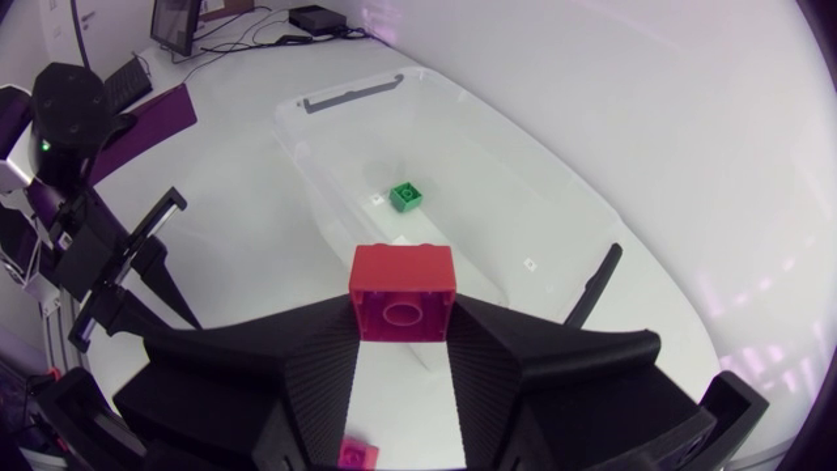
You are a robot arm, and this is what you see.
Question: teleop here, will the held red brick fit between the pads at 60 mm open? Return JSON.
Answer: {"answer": true}

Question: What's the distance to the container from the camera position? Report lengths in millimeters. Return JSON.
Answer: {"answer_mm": 273}

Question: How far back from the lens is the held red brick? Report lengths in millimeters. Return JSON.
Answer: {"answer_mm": 92}

